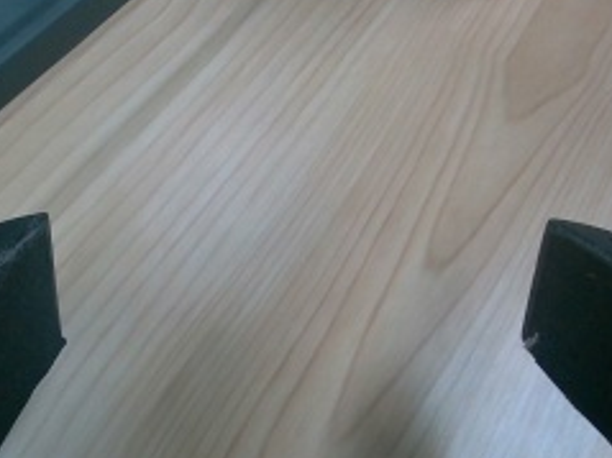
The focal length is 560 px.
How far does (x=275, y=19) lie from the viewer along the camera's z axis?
0.618ft

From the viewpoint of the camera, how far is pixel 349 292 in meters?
0.140

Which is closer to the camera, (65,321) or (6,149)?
(65,321)

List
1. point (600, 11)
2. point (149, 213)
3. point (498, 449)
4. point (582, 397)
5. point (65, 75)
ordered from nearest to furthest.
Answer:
point (582, 397) < point (498, 449) < point (149, 213) < point (65, 75) < point (600, 11)

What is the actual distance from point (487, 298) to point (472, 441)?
3.5 cm

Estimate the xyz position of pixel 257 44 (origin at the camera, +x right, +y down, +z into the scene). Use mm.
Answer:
(-16, -61, 182)

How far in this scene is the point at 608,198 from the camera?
0.161 meters

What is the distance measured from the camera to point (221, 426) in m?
0.121

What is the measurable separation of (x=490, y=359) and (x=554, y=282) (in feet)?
0.161

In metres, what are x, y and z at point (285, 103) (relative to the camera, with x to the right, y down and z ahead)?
(-0.007, -0.038, 0.170)

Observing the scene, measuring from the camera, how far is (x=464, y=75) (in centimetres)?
18.1

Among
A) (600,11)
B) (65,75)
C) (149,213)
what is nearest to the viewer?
(149,213)

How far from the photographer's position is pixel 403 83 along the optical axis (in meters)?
0.177

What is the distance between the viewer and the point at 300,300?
137 mm

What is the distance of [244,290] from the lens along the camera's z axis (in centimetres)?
13.8

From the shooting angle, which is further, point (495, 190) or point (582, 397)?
point (495, 190)

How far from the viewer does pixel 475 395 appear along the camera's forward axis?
13.0 centimetres

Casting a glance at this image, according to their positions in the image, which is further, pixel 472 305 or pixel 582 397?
pixel 472 305

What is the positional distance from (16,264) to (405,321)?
92mm

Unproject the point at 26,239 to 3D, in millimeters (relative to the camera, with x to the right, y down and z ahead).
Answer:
(-41, 2, 78)

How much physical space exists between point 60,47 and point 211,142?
0.060 m

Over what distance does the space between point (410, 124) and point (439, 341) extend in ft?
0.219

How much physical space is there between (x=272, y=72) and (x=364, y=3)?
4.6 centimetres
